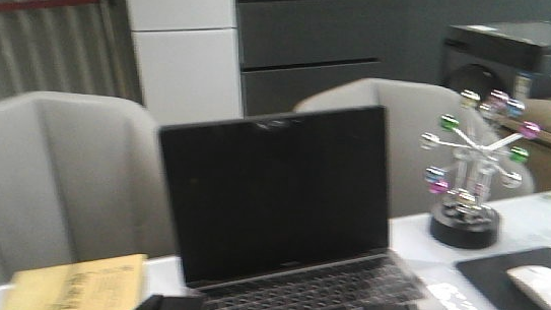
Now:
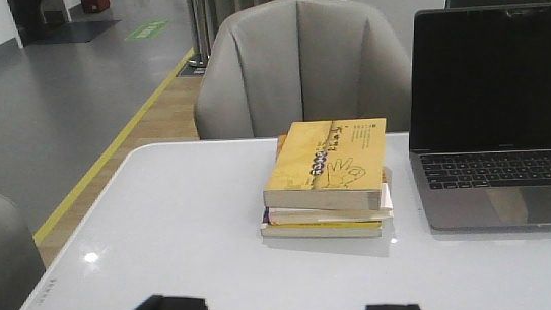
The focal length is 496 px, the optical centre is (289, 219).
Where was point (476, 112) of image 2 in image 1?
[251, 232]
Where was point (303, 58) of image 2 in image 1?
[57, 165]
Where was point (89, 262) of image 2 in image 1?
out of view
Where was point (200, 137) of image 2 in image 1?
out of view
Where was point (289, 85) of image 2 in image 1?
[42, 199]
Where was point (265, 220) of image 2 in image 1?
out of view
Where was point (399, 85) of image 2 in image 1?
hidden
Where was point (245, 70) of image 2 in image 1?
out of view
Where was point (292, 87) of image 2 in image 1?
[47, 201]
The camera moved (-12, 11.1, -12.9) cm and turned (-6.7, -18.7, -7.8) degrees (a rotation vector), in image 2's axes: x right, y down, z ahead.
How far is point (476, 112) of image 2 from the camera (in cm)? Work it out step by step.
Match in image 1: (251, 232)
Lens distortion: small
Corrected for the turn = (251, 232) rotated by (6.7, 18.7, 7.8) degrees = (418, 179)
Disparity in y = 179 - 112 = 67 px
Pixels from centre = 179 - 219 = -40 px
Depth = (focal length * move down - pixels from centre * move ahead) / disparity = (496 * 11.1 - (-40) * (-12.9)) / 67 = (5505.6 - 516) / 67 = 4989.6 / 67 = 74.5 cm
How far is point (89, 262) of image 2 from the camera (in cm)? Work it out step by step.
Match in image 1: out of view, so can't triangulate
Estimated depth ≈ 62.4 cm
